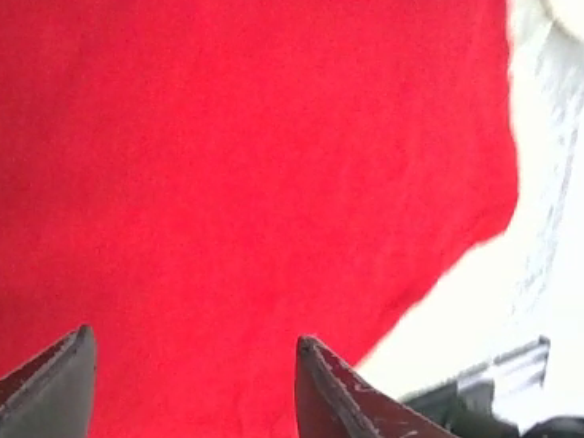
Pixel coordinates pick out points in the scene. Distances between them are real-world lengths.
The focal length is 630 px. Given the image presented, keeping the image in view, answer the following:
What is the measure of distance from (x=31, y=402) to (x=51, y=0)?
0.217m

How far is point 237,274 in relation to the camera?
1.240 feet

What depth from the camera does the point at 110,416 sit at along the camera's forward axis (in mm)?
320

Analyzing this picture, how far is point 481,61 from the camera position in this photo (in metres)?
0.580

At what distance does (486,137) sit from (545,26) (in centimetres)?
15.7

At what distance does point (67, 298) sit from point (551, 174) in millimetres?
638

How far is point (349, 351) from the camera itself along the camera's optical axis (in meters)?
0.488

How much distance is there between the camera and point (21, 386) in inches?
3.88

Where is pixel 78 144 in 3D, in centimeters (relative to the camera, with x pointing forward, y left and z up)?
(28.1, 9.8, 3.4)

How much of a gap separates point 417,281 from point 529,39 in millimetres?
279

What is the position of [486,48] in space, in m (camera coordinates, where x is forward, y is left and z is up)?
(0.582, -0.168, 0.148)

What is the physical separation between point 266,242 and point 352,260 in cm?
9.8

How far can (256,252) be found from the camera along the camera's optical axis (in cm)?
38.9

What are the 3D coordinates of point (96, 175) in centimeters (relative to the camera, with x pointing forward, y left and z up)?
(29.0, 9.3, 2.0)

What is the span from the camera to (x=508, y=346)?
30.08 inches

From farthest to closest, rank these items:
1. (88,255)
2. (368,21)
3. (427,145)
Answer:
(427,145), (368,21), (88,255)

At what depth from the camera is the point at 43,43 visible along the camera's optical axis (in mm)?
262

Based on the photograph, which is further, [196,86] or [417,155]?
[417,155]

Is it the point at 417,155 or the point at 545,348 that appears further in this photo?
the point at 545,348

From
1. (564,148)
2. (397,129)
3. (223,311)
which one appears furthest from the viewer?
(564,148)

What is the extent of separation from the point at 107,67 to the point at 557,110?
0.603m

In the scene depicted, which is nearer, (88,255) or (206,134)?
(88,255)

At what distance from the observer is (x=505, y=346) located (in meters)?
0.755
